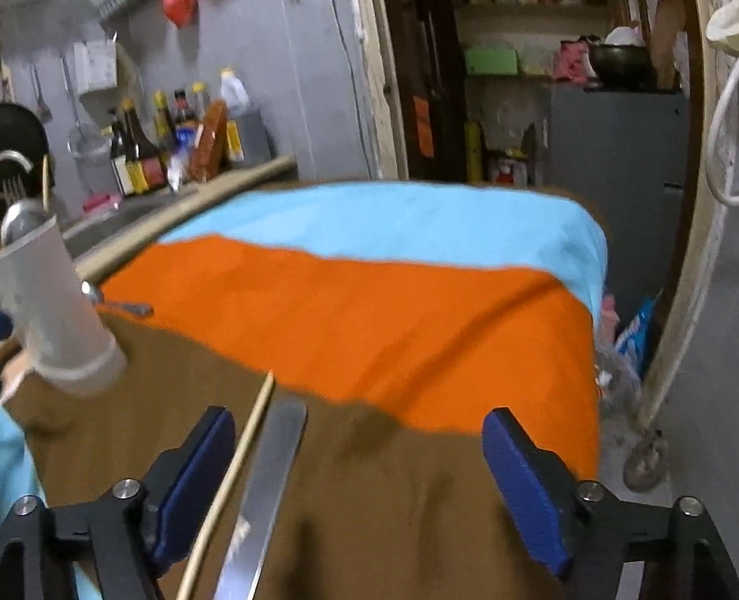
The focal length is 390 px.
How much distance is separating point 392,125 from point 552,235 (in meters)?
0.56

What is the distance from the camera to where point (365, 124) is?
0.77 metres

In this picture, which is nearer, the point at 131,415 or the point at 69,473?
the point at 69,473

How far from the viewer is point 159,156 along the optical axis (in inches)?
32.98

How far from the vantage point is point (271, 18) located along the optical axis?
68.6cm

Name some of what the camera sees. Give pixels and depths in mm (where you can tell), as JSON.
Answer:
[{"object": "wooden chopstick", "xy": [227, 486]}, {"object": "flat steel utensil", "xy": [264, 511], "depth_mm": 152}]

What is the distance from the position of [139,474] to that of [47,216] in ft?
0.62

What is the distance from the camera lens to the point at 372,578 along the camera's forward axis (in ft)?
0.40

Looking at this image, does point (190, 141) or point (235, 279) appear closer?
point (235, 279)

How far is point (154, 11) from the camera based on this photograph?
2.463 ft

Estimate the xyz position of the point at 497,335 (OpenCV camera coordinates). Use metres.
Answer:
(0.082, 0.022, 0.238)

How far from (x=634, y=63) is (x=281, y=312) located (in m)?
1.23

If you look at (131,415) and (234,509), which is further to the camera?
(131,415)

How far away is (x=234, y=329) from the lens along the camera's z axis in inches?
11.01

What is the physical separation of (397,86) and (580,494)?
84.1 cm

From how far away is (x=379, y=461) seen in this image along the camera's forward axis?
17.1cm

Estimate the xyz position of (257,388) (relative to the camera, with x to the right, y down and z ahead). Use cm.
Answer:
(-6.7, 5.4, 22.3)

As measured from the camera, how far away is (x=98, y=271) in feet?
1.55
